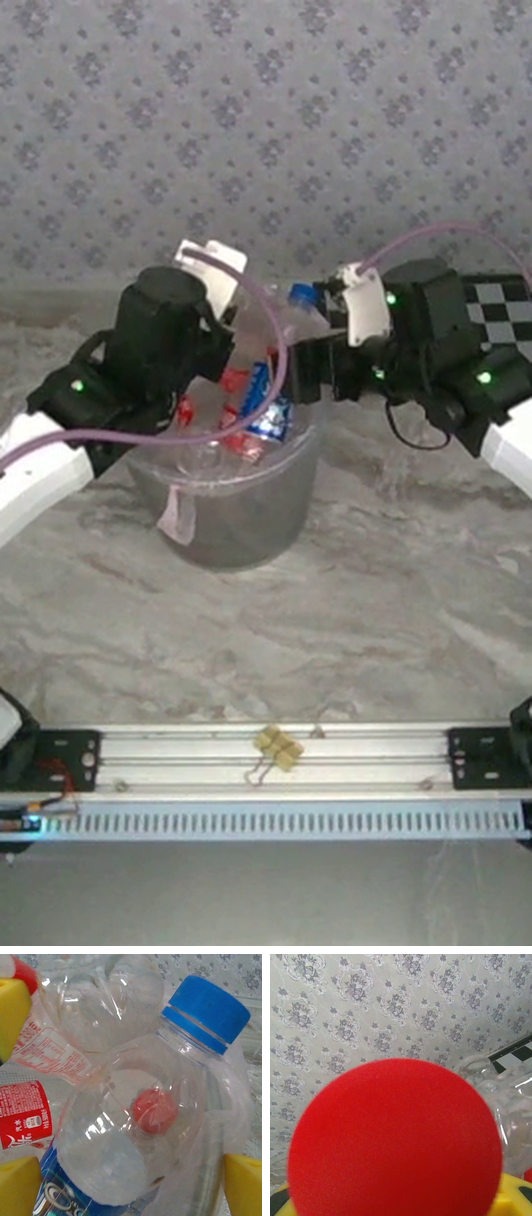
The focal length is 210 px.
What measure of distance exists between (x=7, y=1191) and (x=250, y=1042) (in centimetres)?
45.4

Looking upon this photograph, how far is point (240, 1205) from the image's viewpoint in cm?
7.9

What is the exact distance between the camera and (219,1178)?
92mm

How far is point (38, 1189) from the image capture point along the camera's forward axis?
9.2 cm

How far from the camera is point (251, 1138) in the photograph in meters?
0.335

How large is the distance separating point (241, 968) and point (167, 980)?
196 mm

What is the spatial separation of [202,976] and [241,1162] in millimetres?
529

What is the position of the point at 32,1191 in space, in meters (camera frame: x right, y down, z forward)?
(-0.040, 0.044, 0.086)

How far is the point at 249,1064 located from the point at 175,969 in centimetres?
30.7

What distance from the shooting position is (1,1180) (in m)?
0.068

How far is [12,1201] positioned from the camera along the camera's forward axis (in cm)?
7.2

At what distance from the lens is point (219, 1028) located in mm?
90

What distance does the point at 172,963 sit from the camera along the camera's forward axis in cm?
52.3

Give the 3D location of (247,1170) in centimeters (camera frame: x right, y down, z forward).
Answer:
(4.1, 3.0, 7.5)

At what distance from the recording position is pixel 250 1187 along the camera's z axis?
7.2 cm

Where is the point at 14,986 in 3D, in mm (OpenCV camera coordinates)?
(-58, -49, 104)

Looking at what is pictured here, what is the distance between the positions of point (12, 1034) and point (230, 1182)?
0.125 m
